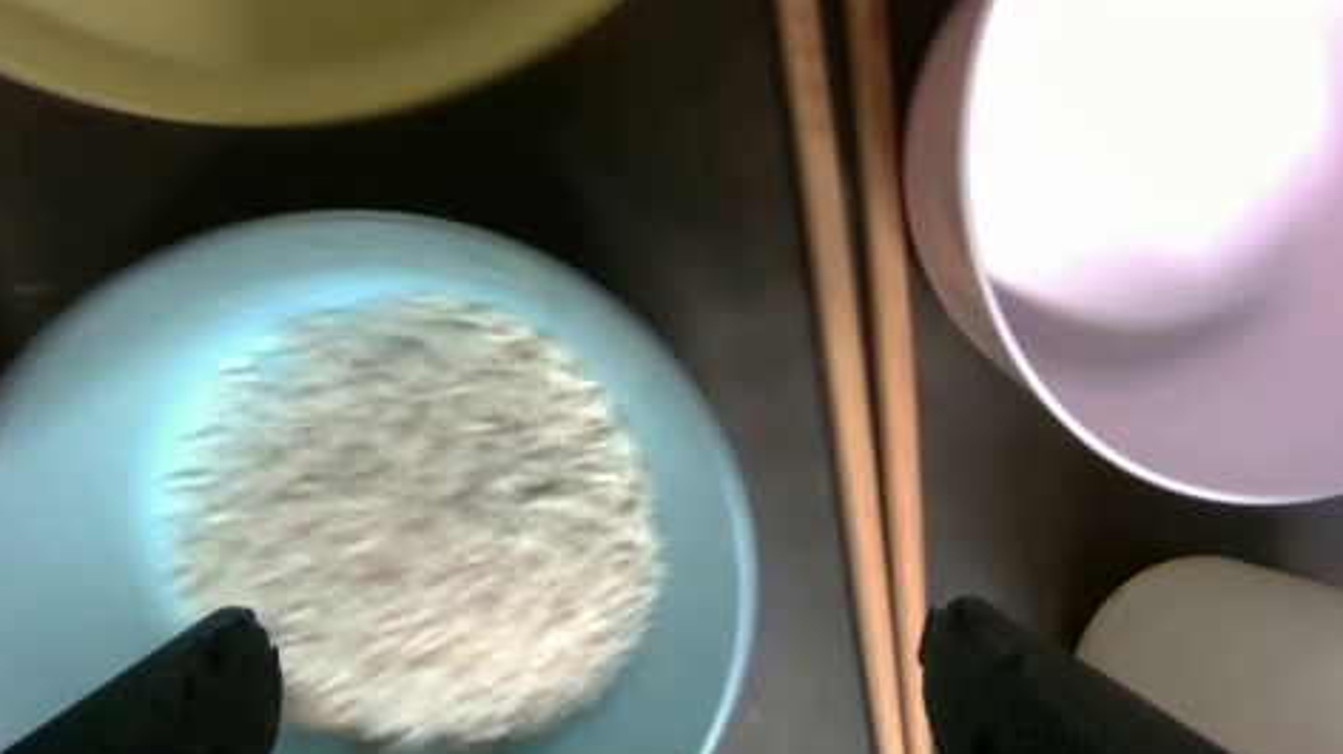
(1) Width of the rice please. (in centimeters) Reply in plain English.
Solution: Width-wise, the rice comes in at 9 cm.
(2) How far back from the lens is the light blue bowl? (in centimeters) Reply in plain English.
Solution: The light blue bowl is at a depth of 16 cm.
